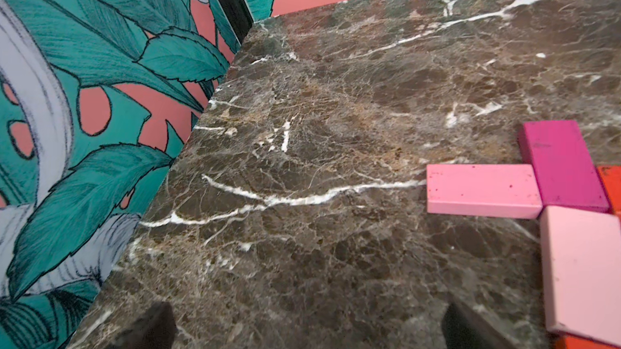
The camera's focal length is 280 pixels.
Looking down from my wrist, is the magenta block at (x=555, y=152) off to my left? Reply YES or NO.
NO.
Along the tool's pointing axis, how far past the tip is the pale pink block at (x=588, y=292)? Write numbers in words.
Three centimetres.
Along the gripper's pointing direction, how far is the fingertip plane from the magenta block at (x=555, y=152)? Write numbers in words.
Ten centimetres.
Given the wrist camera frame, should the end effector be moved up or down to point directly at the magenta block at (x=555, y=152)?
Up.
